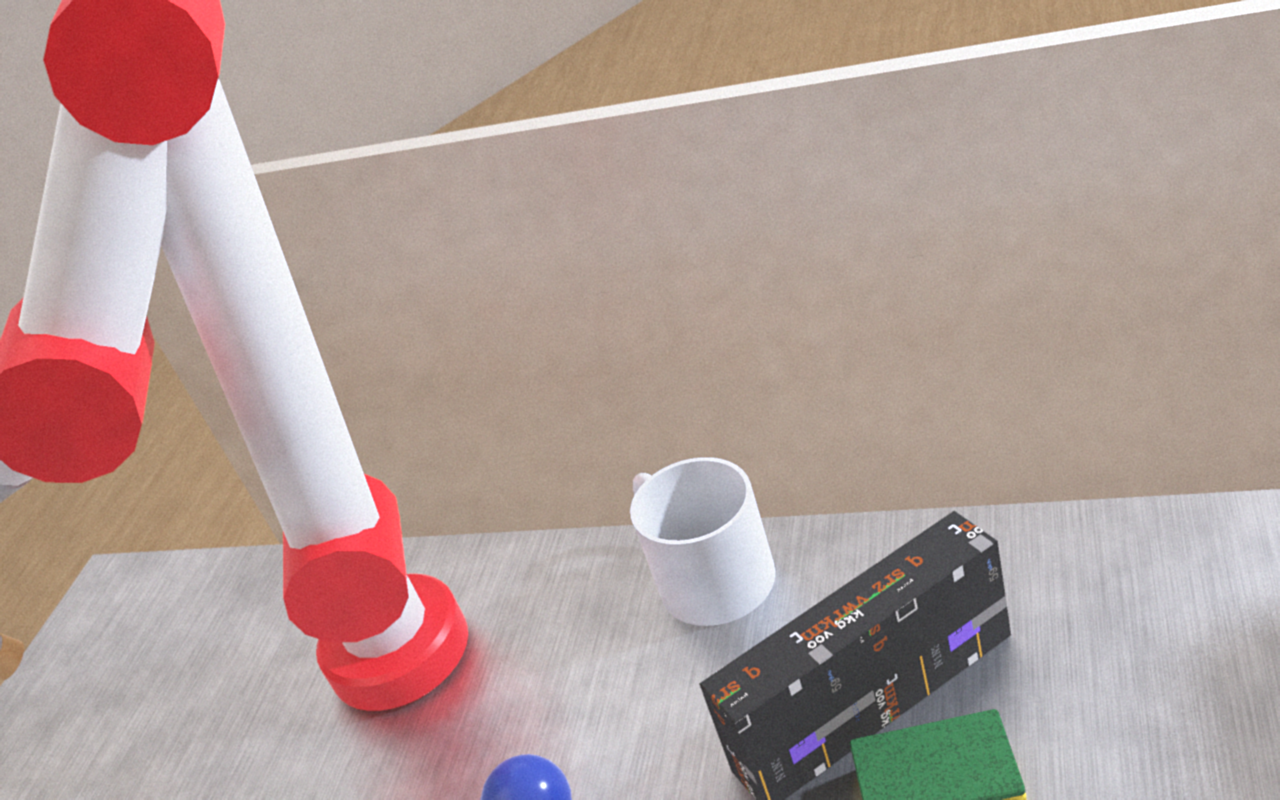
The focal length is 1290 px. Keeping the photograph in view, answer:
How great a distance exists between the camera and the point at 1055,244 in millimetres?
1043

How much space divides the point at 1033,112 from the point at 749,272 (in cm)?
27.0

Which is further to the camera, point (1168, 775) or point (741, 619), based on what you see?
point (741, 619)

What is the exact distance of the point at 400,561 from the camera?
88.6 cm

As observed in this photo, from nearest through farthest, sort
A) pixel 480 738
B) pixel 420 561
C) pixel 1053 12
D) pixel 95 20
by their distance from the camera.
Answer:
pixel 95 20
pixel 480 738
pixel 420 561
pixel 1053 12

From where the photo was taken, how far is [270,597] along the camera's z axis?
3.515ft

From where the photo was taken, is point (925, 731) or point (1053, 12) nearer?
point (925, 731)

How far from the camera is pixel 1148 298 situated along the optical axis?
105.8 centimetres

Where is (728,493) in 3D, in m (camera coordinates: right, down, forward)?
(0.064, 0.068, 0.942)

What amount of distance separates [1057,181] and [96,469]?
2.367ft

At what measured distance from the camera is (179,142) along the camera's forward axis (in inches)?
27.46

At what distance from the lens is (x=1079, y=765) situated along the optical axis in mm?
754

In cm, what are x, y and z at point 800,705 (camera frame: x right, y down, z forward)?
(9.4, 17.9, 75.7)

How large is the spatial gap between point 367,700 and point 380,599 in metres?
0.092

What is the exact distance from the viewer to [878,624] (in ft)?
2.501

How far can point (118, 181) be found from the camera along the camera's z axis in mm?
686

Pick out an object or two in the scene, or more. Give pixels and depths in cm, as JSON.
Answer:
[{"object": "mug", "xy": [711, 562], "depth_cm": 87.9}]

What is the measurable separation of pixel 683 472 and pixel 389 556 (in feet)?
0.714
